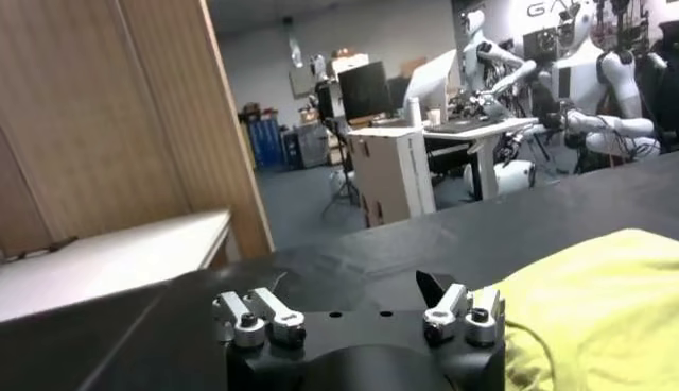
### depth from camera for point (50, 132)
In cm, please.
Maybe 123.7 centimeters.

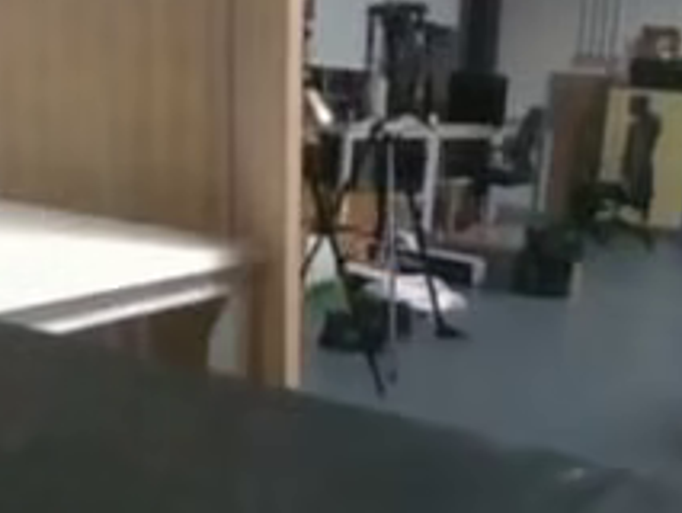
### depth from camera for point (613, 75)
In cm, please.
Maybe 723.4 centimeters.

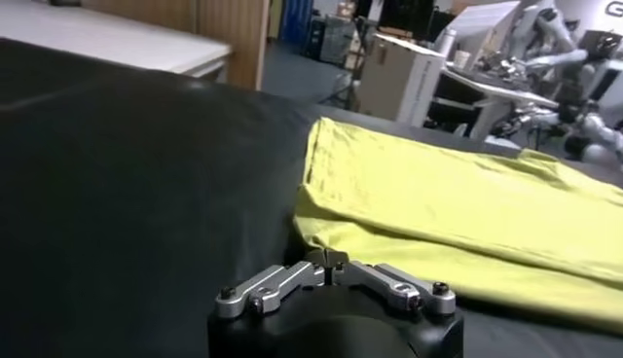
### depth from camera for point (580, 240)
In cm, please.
Maybe 34.4 centimeters.

